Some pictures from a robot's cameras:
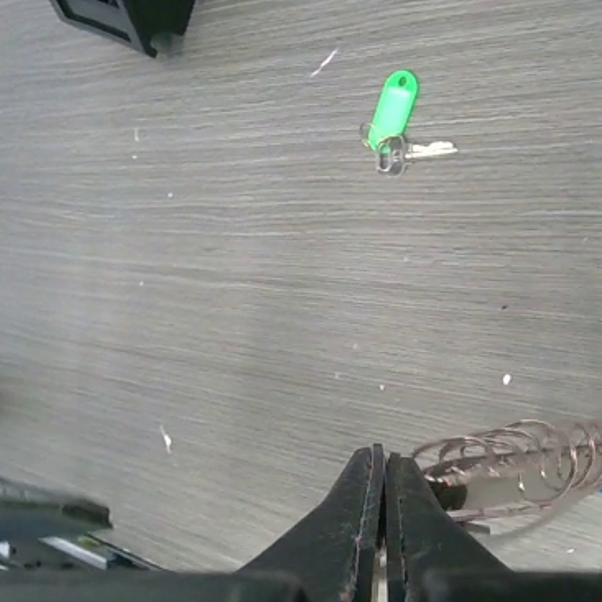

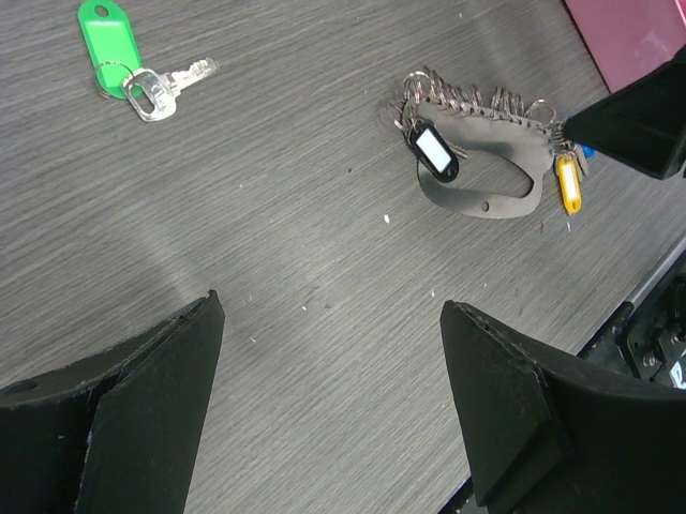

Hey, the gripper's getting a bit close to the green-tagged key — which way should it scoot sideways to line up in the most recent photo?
left
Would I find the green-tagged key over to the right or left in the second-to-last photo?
right
